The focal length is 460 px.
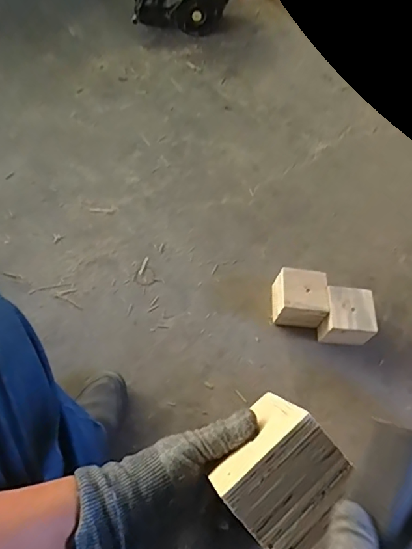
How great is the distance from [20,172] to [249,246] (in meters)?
0.592

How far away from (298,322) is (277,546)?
611 mm

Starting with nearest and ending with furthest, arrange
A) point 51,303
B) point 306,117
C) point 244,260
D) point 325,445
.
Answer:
1. point 325,445
2. point 51,303
3. point 244,260
4. point 306,117

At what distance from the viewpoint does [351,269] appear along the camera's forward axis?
3.554 feet

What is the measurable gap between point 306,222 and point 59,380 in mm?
664

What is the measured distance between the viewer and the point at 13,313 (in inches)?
17.65

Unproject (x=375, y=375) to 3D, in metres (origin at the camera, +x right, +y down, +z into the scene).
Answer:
(0.339, 0.202, 0.928)

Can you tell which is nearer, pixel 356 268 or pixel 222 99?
pixel 356 268

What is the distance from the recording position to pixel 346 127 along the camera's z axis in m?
1.326

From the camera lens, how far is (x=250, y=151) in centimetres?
126.1

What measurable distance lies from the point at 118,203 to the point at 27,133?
1.145 ft

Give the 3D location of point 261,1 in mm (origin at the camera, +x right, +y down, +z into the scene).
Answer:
(198, -967, 1650)

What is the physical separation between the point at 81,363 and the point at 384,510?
66.2cm

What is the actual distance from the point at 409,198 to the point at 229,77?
65.6cm

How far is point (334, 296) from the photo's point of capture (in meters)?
0.927

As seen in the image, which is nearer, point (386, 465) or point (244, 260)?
point (386, 465)

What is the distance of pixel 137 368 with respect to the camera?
876 mm

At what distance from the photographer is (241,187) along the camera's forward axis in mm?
1171

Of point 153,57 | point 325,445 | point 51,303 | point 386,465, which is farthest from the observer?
point 153,57

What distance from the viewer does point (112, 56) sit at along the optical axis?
4.795ft

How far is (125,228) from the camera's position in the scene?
1.058 m

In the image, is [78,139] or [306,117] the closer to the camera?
[78,139]

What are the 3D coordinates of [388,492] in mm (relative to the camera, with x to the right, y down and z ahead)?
(120, 143, 304)
